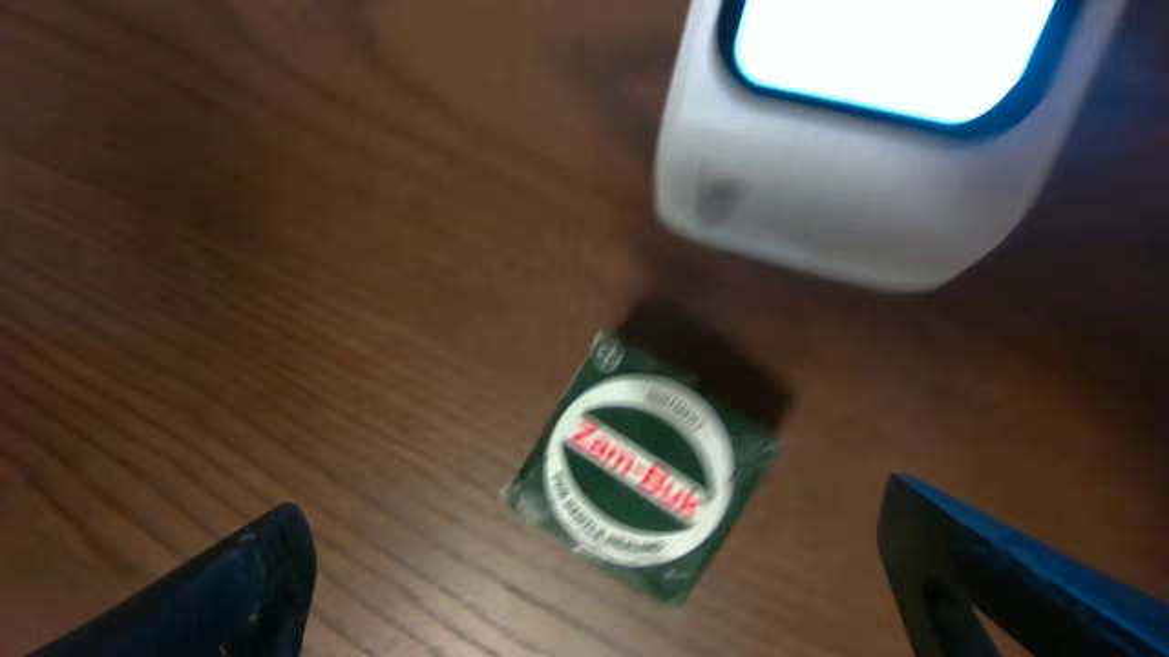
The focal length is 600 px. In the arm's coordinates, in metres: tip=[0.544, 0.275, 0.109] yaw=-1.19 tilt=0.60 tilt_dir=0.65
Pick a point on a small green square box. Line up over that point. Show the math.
Small green square box: pixel (649, 464)
Spot straight below the gripper: (631, 484)
Error right in the picture ≈ 0.006 m
Error up in the picture ≈ 0.006 m
Picture right, in the arm's axes = (cos(yaw), sin(yaw)) = (cos(-1.19), sin(-1.19)) = (0.372, -0.928)
Picture up, in the arm's axes = (-sin(yaw), cos(yaw)) = (0.928, 0.372)
Move = error right · picture right + error up · picture up = 0.006 · (0.372, -0.928) + 0.006 · (0.928, 0.372) = (0.008, -0.003) m
Goal = tip + move = (0.544, 0.275) + (0.008, -0.003) = (0.552, 0.272) m
Distance to move = √(0.008² + (-0.003)²) = 0.009 m
Lined up already (within 0.02 m)? 0.009 < 0.02, so yes
